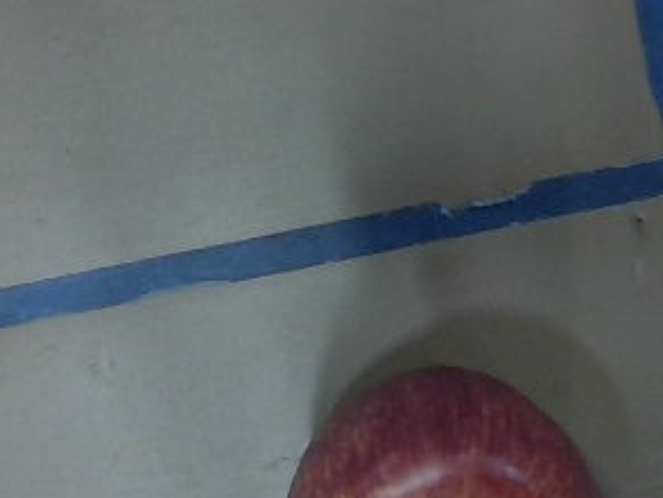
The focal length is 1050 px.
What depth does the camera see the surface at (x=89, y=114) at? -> 26.7 cm
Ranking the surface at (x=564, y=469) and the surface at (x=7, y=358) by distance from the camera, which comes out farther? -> The surface at (x=7, y=358)
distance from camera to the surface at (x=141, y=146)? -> 26.7 cm
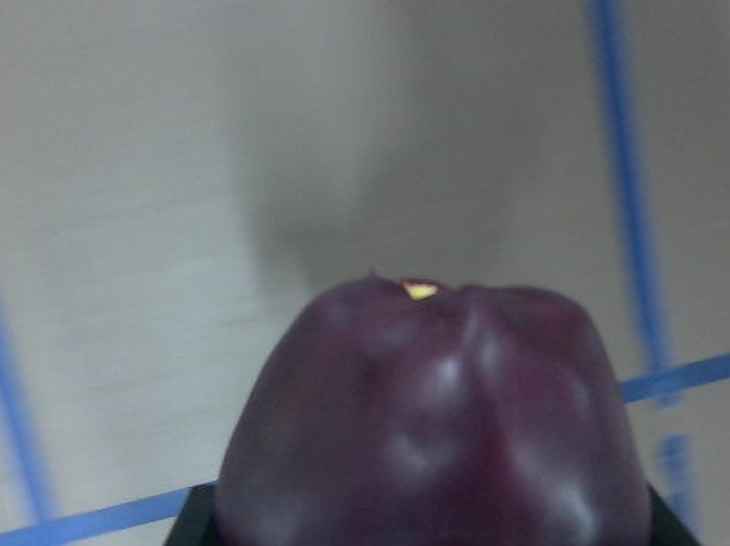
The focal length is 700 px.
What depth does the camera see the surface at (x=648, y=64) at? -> 25.6 cm
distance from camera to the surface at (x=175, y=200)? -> 25.4 cm
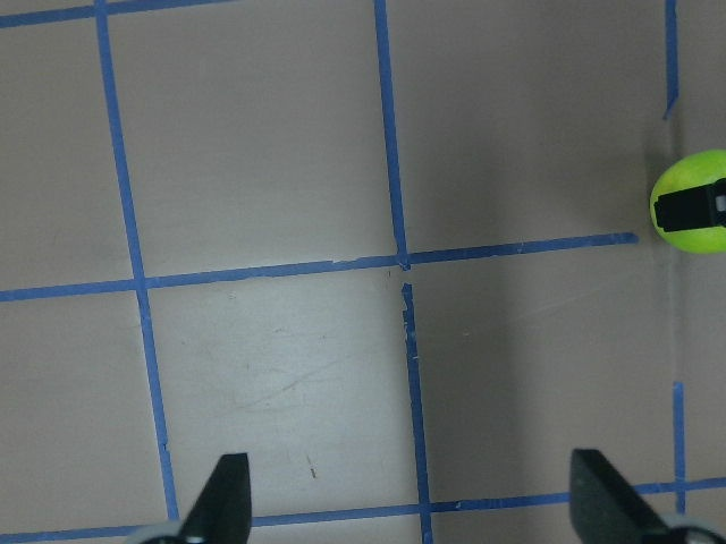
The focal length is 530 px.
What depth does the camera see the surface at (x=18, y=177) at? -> 46.8 cm
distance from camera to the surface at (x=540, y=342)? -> 47.7 cm
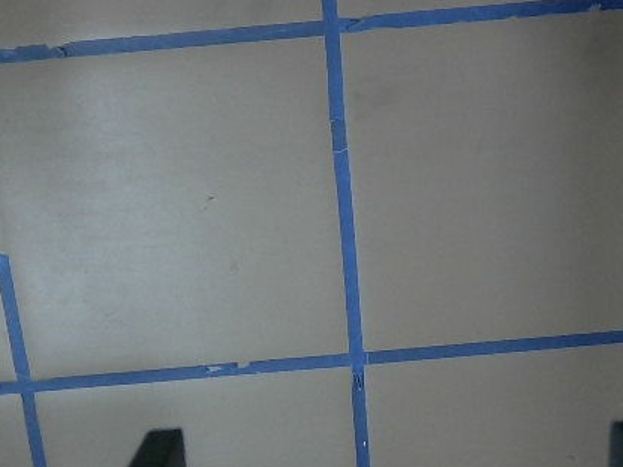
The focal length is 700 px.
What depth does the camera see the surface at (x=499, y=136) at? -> 47.2 cm
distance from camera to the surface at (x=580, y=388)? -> 51.8 cm
